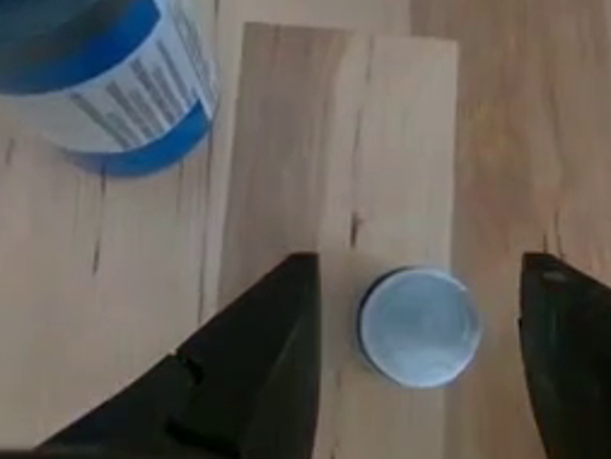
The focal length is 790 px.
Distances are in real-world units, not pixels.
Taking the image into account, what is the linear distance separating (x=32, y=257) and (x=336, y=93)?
6.5 cm

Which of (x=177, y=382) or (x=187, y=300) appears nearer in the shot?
(x=177, y=382)

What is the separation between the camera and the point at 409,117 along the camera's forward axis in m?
0.151

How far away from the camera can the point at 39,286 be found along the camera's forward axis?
0.148m

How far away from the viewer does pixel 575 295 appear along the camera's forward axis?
8.8cm

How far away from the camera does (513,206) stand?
149 mm

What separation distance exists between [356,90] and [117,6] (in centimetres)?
7.5

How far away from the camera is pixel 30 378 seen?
147mm

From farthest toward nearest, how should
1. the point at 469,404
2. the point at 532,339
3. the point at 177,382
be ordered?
the point at 469,404, the point at 532,339, the point at 177,382

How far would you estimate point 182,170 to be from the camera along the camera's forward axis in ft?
0.493

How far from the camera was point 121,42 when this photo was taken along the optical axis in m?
0.089

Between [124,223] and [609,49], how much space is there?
0.101m

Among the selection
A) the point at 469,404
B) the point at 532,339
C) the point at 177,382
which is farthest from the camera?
the point at 469,404

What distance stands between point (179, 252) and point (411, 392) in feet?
0.164

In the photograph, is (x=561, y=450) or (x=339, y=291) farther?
(x=339, y=291)

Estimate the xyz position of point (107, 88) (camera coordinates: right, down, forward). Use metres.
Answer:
(-0.025, -0.018, 0.099)

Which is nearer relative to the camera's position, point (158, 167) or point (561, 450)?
point (561, 450)

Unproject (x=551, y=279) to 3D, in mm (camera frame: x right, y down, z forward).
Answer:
(30, 6, 93)

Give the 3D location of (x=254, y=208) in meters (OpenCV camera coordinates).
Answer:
(-0.009, -0.004, 0.149)

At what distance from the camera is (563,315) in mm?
85

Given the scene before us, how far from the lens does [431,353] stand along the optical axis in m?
0.133

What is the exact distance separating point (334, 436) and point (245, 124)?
2.36 inches

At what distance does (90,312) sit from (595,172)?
0.326 ft
